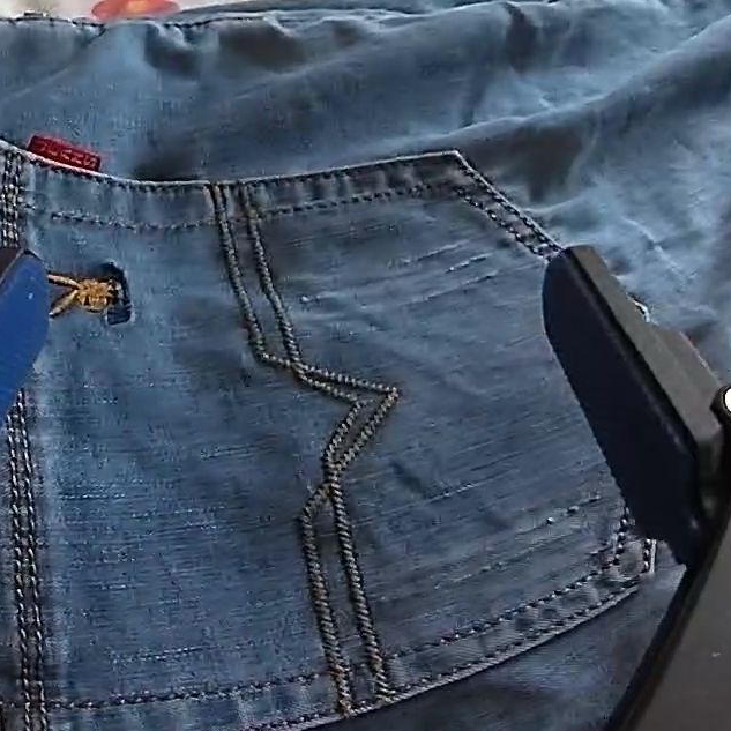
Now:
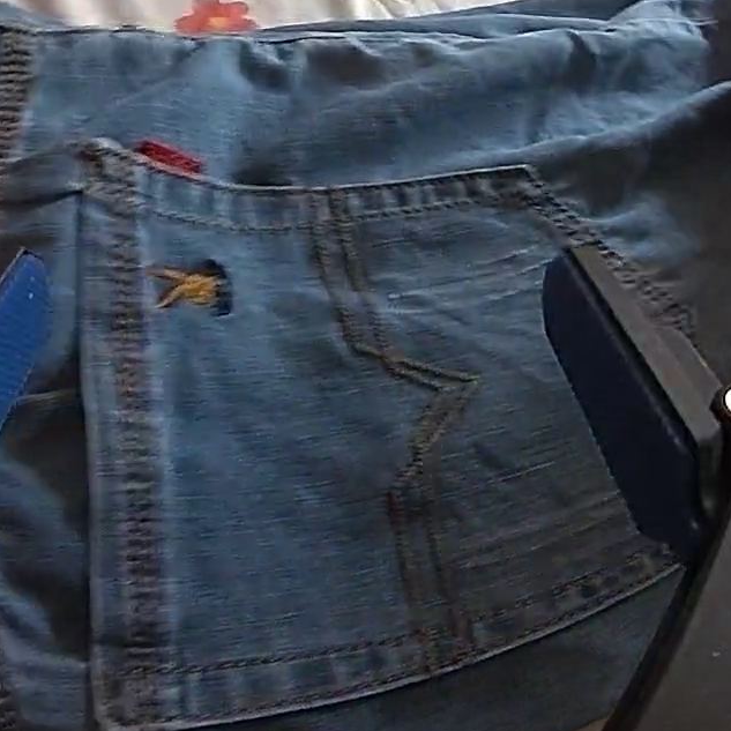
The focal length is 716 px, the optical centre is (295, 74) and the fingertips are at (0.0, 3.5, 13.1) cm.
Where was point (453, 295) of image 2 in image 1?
[372, 297]
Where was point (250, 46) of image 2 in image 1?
[156, 30]
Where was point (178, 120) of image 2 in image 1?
[75, 112]
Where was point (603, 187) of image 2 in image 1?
[544, 172]
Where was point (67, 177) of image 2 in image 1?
out of view
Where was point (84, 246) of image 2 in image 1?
out of view
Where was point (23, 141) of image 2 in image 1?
out of view
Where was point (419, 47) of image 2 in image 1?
[341, 26]
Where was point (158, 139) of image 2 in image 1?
[52, 133]
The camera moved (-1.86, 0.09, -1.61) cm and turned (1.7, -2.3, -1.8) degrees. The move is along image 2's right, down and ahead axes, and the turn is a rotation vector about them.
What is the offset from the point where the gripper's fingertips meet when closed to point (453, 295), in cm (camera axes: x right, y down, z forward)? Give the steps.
Same point in image 1: (372, 297)
Lens distortion: too large to triangulate
Depth by eye ≈ 18.2 cm
Right of the camera ≈ 4.2 cm
Down from the camera ≈ 5.9 cm
From the fingertips = (right, down, depth) - fingertips = (4.2, 5.9, 18.2) - (0.0, 3.5, 13.1) = (4.2, 2.4, 5.1) cm
Is that point where the fingertips would close? no
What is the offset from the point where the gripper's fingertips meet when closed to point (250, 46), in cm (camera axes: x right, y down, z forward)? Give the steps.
Same point in image 1: (156, 30)
Lens distortion: small
Without the rotation = (156, 30) rotated by (-1.7, 2.3, 1.8) degrees = (187, 48)
Shift in x = 187 - 250 = -63 px
Pixels from centre = 187 - 295 = -108 px
Depth = (focal length × move right - pixels from centre × move ahead) / shift = (716 × (-1.86) - (-108) × (-1.61)) / (-63) = (-1331.76 - 173.88) / (-63) = -1505.64 / (-63) = 23.9 cm
Right of the camera = (x - centre x) × depth / focal length = (250 - 295) × 23.9 / 716 = -1.5 cm
Down from the camera = (y - centre y) × depth / focal length = (46 - 74) × 23.9 / 716 = -0.9 cm
From the fingertips = (right, down, depth) - fingertips = (-1.5, -0.9, 23.9) - (0.0, 3.5, 13.1) = (-1.5, -4.4, 10.8) cm
Is that point where the fingertips would close? no
